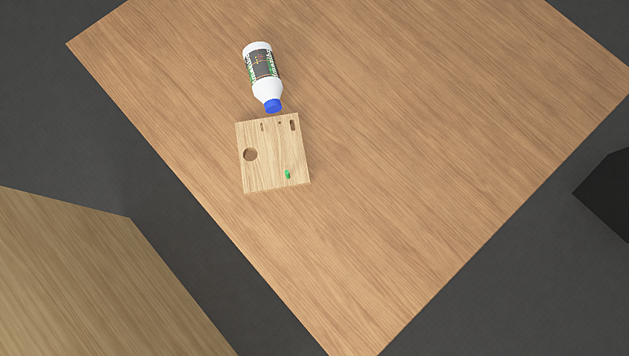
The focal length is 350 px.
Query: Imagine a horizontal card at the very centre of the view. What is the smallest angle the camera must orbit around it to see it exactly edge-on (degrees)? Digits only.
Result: 76
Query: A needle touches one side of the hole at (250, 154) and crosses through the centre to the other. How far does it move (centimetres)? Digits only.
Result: 2.6
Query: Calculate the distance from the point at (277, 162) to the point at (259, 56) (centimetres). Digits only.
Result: 18.8
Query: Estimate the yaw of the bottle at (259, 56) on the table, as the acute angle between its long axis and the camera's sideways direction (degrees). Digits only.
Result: 73
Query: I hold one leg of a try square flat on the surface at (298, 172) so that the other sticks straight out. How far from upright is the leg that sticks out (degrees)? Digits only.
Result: 0
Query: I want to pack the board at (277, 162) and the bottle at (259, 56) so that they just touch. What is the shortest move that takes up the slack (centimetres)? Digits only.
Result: 0.7
